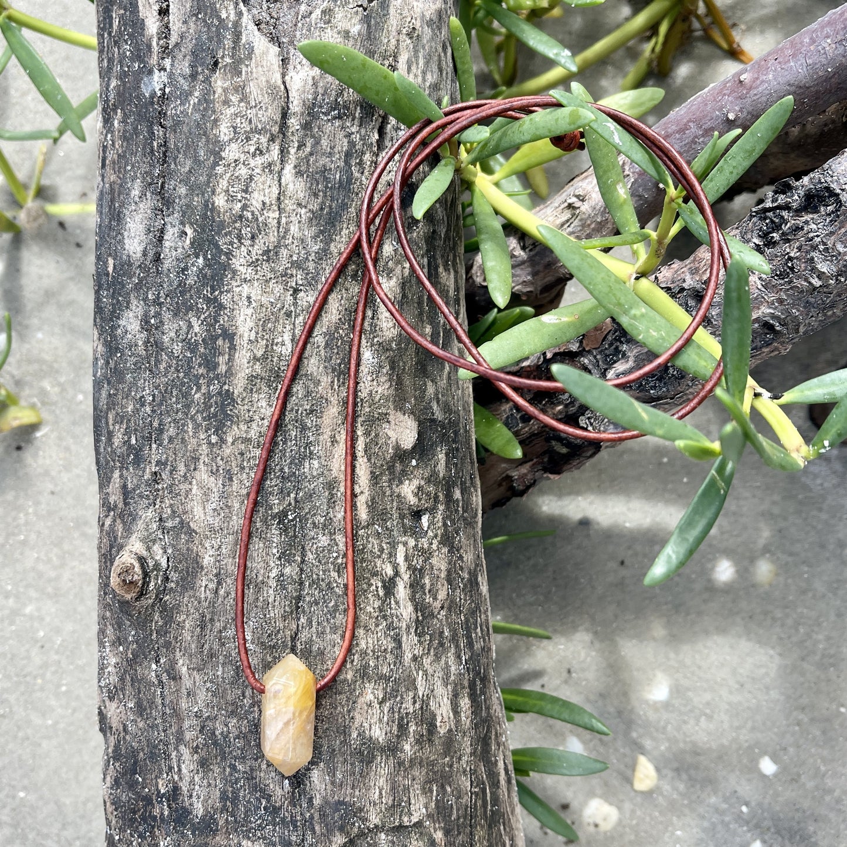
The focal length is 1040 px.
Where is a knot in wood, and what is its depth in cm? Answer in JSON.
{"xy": [129, 576], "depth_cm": 25.5}
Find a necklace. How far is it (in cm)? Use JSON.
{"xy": [388, 208], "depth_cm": 26.6}
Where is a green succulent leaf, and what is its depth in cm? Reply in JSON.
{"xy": [627, 305], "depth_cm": 24.0}
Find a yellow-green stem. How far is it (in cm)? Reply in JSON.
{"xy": [715, 351], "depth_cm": 25.8}
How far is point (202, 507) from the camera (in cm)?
26.2
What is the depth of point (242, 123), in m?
0.265
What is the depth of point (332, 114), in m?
0.267
